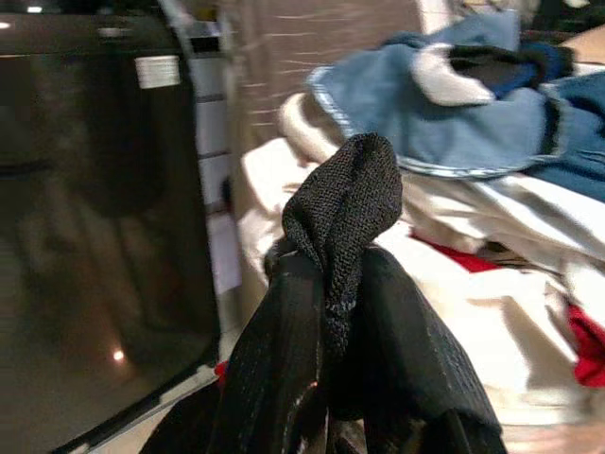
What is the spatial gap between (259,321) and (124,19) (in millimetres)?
653

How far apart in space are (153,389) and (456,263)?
83.5cm

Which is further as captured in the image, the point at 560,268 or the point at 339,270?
the point at 560,268

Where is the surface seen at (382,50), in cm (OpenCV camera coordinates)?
(7.3, -16.7, 35.7)

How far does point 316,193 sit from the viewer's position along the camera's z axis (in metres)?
0.09

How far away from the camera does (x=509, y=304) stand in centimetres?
28.4

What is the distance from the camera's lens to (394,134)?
0.34 metres

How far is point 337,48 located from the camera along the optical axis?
0.49 metres

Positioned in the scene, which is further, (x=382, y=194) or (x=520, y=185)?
(x=520, y=185)

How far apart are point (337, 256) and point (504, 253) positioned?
0.933ft

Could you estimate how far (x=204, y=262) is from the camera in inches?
33.75

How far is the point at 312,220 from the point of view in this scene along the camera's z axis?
84 millimetres

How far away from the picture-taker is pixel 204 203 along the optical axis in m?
0.80

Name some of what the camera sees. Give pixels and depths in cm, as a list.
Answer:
- black knit garment [341, 213]: 8.3 cm

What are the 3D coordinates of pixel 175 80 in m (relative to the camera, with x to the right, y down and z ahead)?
(-0.218, -0.249, 0.642)

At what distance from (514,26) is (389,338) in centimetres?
45.3

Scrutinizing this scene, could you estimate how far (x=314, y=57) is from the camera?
473 millimetres
